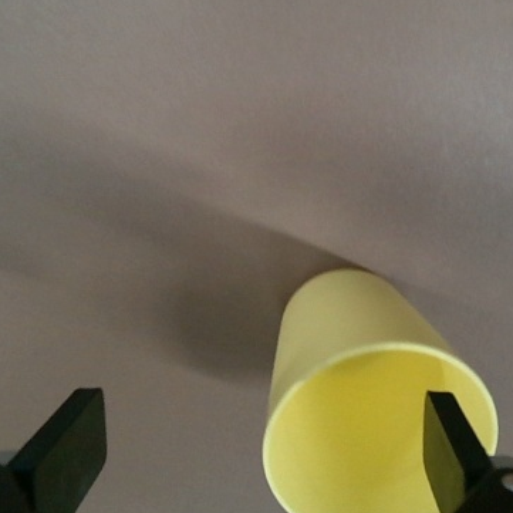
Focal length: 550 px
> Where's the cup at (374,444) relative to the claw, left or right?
right
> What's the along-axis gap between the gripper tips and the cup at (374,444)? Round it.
5 centimeters
